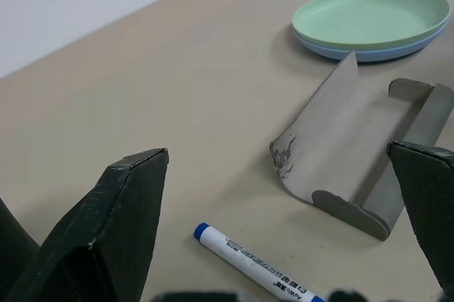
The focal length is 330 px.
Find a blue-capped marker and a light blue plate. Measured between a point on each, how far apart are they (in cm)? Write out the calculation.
Blue-capped marker: pixel (263, 273), depth: about 19.3 cm
Light blue plate: pixel (389, 54), depth: about 34.9 cm
Offset in the image plane: about 21.7 cm
Depth offset = 34.9 - 19.3 = 15.6 cm
Total distance = sqrt(offset in the image plane^2 + depth offset^2) = sqrt(21.7^2 + 15.6^2) = 26.7 cm
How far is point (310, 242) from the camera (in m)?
0.218
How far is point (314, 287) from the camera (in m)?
0.194
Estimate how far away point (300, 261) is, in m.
0.209
